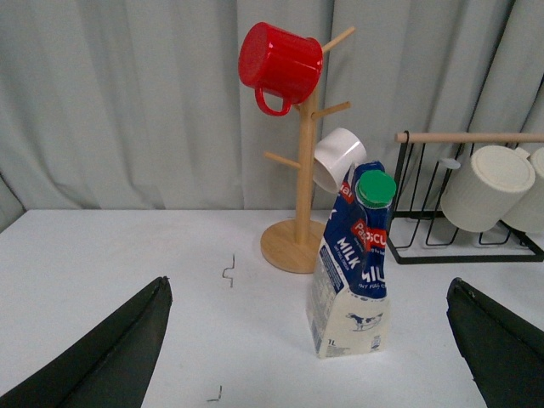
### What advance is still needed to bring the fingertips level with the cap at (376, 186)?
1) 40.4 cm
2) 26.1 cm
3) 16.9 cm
3) 16.9 cm

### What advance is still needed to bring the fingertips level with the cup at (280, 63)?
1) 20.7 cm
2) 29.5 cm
2) 29.5 cm

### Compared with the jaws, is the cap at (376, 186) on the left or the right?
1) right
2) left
1) right

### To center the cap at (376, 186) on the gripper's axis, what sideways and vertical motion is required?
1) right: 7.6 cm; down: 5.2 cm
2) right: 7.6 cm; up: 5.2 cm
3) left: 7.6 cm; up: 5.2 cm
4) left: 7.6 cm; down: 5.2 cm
1) right: 7.6 cm; down: 5.2 cm

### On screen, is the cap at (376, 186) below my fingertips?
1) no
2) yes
1) no

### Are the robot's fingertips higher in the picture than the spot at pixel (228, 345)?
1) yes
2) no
1) yes

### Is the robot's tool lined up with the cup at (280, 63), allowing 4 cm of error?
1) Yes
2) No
1) Yes

